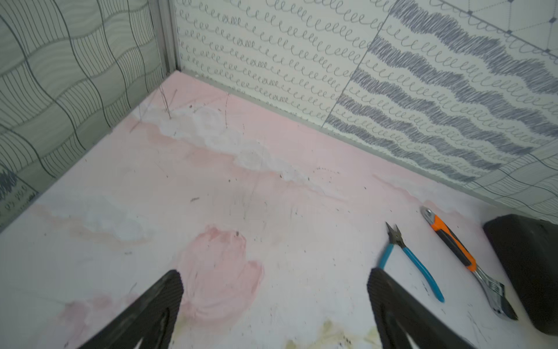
Input: Left or right of the gripper: the pliers? Tell me briefly.
Output: Right!
